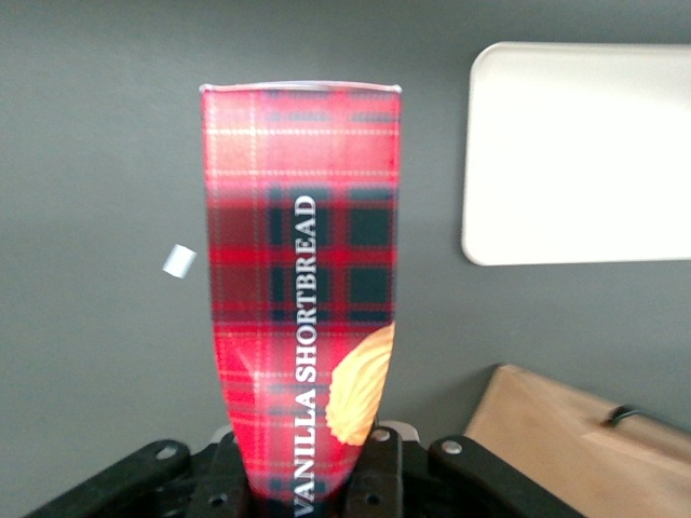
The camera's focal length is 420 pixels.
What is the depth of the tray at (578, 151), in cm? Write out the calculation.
Actual size ≈ 27.1 cm
Opposite edges: (576, 44), (576, 262)
Size in the image = 262 - 44 = 218 px
Distance from the camera = focal length · actual size / size in the image = 420 · 27.1 / 218 = 52.2 cm
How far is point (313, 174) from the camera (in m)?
0.08
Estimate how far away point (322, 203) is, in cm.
8.2
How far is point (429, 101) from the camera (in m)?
0.49
